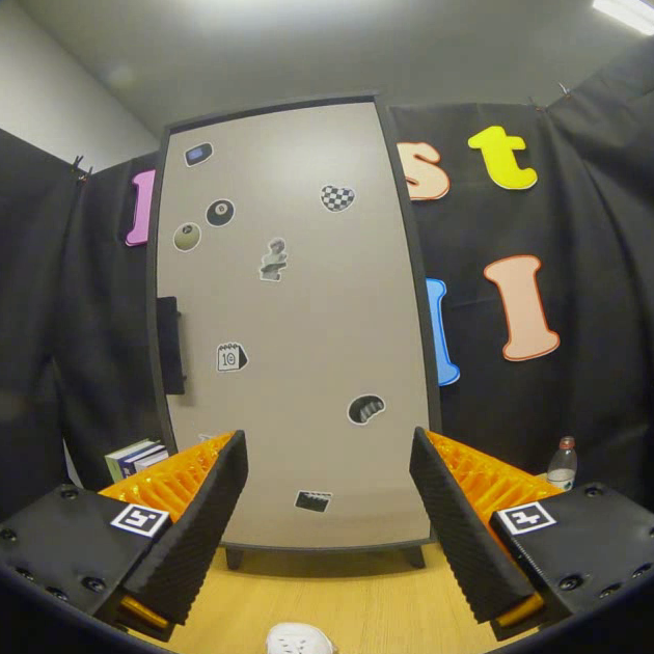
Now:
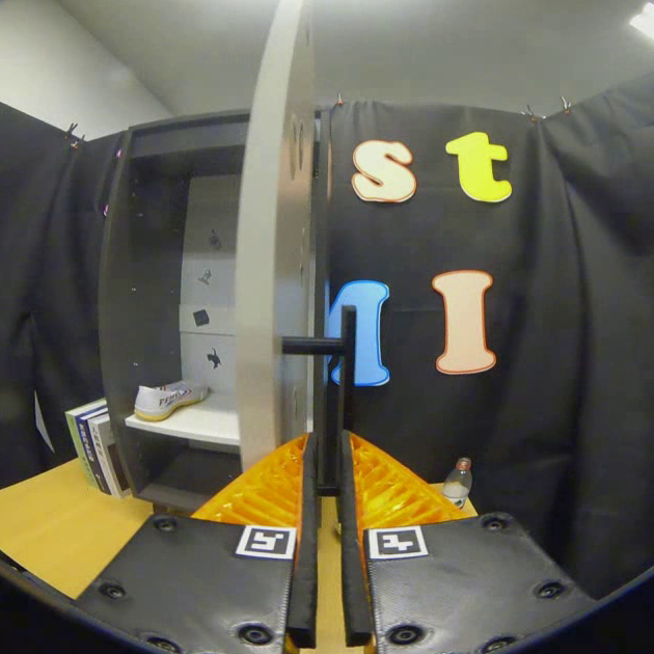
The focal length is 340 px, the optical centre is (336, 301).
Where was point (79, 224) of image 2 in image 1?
[99, 263]
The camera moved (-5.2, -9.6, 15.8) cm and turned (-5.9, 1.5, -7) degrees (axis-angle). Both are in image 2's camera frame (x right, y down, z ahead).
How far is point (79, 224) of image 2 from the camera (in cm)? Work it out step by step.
Match in image 1: (99, 263)
Lens distortion: too large to triangulate
Depth by eye: about 89.3 cm
